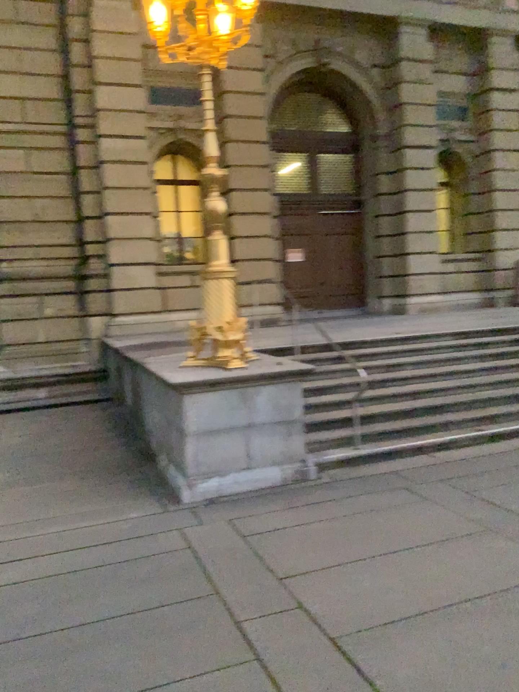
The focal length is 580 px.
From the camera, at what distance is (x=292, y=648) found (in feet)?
9.69

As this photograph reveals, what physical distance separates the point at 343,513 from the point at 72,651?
2.37 m

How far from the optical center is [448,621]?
309 centimetres

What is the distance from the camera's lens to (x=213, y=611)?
3348 millimetres

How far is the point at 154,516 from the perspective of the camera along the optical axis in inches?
191

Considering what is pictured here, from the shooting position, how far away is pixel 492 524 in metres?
4.27

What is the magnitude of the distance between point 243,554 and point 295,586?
0.60 meters

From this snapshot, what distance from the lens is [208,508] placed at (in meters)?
4.99

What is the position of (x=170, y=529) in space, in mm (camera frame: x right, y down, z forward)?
(-700, 1521, 4570)

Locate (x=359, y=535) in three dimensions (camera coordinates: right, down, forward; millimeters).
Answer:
(751, 1461, 4270)

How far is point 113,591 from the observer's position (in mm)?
3623

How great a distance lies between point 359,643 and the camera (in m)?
2.95

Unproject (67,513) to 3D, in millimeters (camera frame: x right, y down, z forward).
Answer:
(-1647, 1512, 4965)

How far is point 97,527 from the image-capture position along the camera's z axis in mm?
4676
